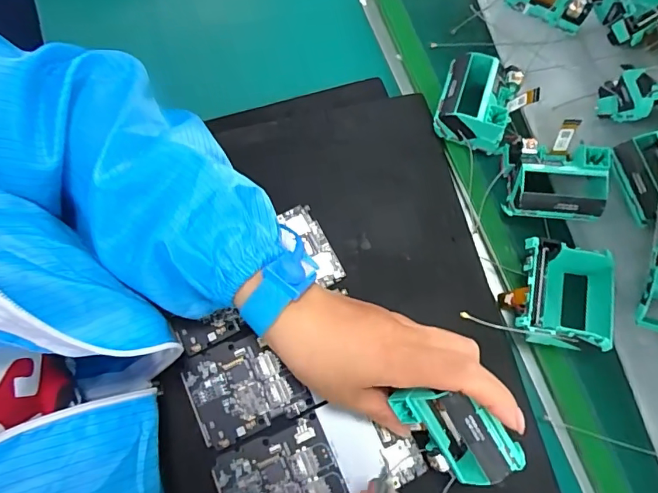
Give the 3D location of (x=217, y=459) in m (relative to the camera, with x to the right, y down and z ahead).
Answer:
(-0.074, 0.141, 0.310)

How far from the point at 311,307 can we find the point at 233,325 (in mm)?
87

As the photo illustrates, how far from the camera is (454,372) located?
251 millimetres

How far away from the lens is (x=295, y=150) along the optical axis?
0.381m

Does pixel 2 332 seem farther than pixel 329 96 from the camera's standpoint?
No

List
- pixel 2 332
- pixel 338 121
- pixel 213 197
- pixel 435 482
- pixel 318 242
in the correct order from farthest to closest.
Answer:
pixel 338 121, pixel 318 242, pixel 435 482, pixel 213 197, pixel 2 332

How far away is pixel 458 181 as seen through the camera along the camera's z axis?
0.384 m

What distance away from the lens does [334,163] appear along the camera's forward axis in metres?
0.378

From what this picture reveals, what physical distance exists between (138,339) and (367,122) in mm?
245

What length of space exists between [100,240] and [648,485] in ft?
1.273

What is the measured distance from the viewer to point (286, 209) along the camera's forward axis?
363 mm

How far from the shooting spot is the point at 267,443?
31.5 cm

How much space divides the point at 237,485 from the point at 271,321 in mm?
118

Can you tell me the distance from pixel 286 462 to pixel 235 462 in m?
0.034

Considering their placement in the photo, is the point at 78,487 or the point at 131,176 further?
the point at 131,176

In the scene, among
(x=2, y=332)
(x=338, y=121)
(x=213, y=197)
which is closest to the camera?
(x=2, y=332)

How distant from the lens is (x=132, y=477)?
0.249 meters

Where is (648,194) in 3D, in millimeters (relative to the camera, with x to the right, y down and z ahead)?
(234, -38, 342)

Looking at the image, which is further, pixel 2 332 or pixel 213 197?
pixel 213 197

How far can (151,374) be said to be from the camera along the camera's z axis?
0.305m

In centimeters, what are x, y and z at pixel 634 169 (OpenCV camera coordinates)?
(22.8, -5.7, 34.9)

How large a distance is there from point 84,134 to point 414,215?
23.6 centimetres

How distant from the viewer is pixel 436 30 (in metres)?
0.426
